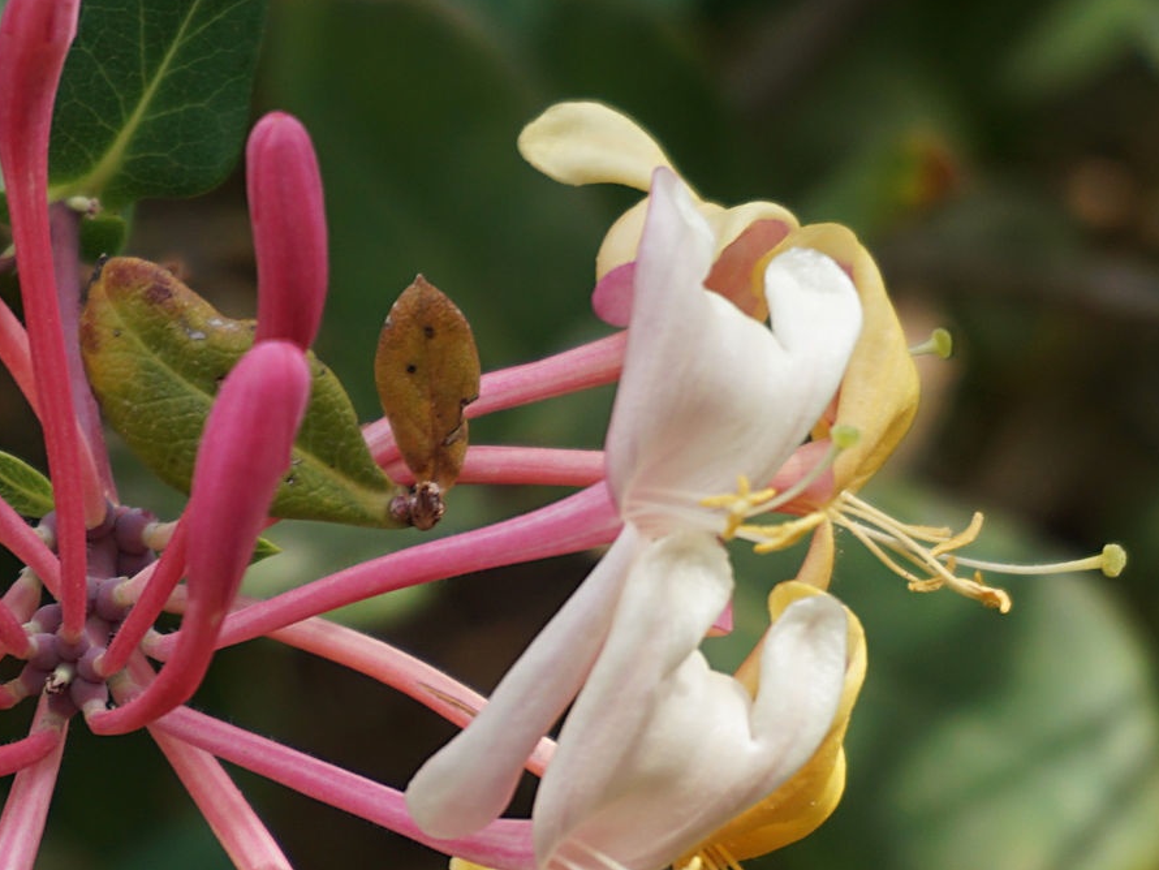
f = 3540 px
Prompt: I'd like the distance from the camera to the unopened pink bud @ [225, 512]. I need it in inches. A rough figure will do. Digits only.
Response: 6

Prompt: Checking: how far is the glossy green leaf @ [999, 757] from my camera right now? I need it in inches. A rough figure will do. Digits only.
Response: 10

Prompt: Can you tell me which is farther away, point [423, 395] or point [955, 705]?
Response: point [955, 705]

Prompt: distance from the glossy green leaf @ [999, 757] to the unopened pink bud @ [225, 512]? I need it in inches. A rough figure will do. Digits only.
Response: 5

